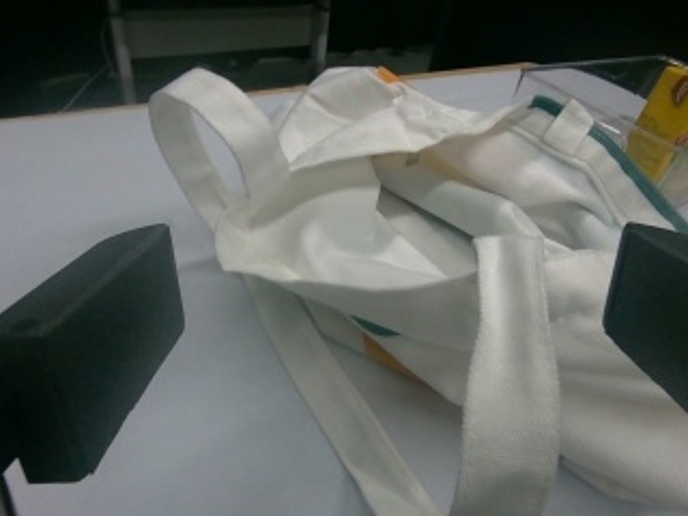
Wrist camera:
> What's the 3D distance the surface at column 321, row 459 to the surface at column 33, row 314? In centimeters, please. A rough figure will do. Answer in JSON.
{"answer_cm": 17}
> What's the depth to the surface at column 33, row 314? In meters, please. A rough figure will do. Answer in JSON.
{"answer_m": 0.06}
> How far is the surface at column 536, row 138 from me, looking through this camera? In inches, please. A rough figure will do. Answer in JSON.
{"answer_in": 12}
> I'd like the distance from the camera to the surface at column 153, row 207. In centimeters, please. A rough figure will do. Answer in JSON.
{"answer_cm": 32}
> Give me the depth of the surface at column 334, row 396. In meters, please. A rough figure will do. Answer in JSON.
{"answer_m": 0.23}
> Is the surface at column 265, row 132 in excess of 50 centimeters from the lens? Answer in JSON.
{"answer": false}
